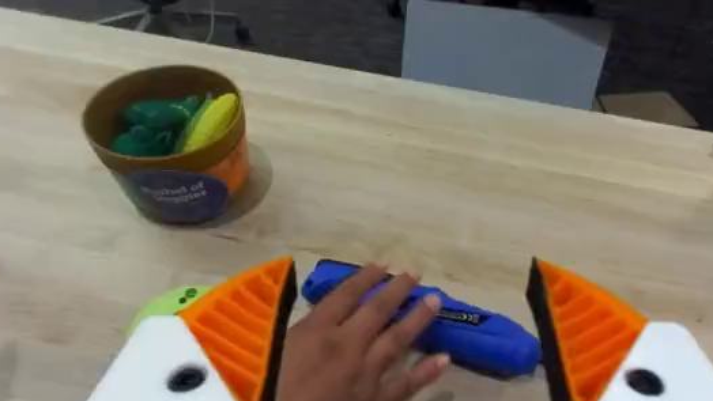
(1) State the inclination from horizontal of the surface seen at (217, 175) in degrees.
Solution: 89
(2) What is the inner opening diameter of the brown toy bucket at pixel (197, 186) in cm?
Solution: 13.0
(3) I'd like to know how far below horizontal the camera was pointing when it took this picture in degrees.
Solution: 57
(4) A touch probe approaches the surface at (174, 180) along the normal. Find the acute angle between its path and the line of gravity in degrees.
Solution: 86
